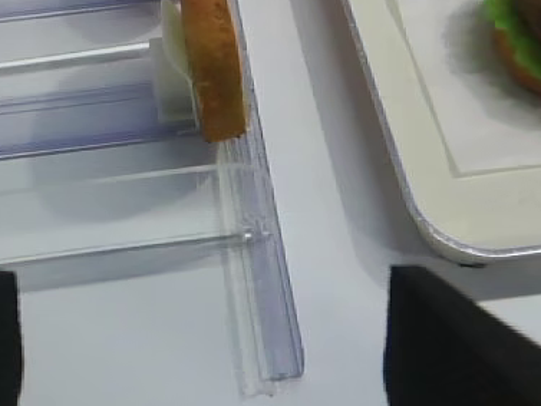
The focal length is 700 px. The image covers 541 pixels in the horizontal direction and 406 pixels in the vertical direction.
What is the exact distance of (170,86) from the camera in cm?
32.0

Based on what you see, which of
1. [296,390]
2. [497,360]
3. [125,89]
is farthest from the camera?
[125,89]

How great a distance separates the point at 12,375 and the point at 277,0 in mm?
315

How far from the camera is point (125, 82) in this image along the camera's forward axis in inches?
14.16

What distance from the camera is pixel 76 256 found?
30.9 centimetres

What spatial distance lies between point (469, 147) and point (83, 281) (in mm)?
187

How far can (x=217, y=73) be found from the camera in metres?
0.270

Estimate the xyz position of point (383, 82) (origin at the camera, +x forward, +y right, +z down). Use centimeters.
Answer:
(35.5, 5.6, -6.0)

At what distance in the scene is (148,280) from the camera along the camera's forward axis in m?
0.304

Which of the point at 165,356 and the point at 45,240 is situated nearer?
the point at 165,356

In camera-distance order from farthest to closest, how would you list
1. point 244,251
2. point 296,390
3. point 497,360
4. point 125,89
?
point 125,89 → point 244,251 → point 296,390 → point 497,360

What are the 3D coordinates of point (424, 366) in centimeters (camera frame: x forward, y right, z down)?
(10.7, 2.2, 2.4)

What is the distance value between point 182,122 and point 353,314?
0.404 ft

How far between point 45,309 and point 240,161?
112mm

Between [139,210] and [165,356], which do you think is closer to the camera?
[165,356]

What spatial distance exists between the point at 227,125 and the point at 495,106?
137mm

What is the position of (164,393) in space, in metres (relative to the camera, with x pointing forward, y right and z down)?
(0.280, -0.042, 0.075)

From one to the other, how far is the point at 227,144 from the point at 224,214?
39mm

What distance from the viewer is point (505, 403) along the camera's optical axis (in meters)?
0.084

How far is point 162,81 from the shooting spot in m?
0.321

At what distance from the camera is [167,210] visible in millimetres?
322

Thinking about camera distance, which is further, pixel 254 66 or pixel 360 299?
pixel 254 66

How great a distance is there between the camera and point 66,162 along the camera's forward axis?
1.096ft
